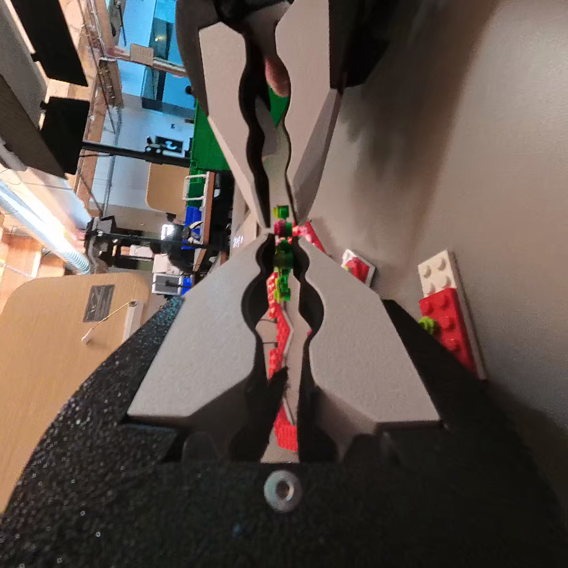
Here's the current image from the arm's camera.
depth from camera for the point at (x=143, y=411)
A: 1.9 cm
B: 3.5 cm
C: 12.3 cm
D: 6.6 cm
D
The point at (x=372, y=305) or the point at (x=193, y=190): which one is farther away from the camera?
A: the point at (x=193, y=190)
B: the point at (x=372, y=305)
A
The point at (x=373, y=274) — depth?
A: 17.5 cm
B: 8.7 cm
A
Ranking the point at (x=229, y=277) and the point at (x=404, y=180) by distance from the camera, which comes out farther?
A: the point at (x=229, y=277)
B: the point at (x=404, y=180)
B
Measure the straight-line distance from the point at (x=193, y=190) to the point at (x=28, y=485).
A: 222.9 cm
B: 376.5 cm
C: 635.8 cm
A
Compute the depth of the point at (x=28, y=485) in camera coordinates.
A: 5.5 cm
B: 8.9 cm
A
how far the point at (x=404, y=180) from the point at (x=372, y=305)
A: 5.6 cm
B: 9.2 cm
B
Can you measure the point at (x=373, y=274) to the point at (x=229, y=277)?
A: 33.7 cm
B: 14.8 cm
C: 9.8 cm
D: 22.3 cm
C
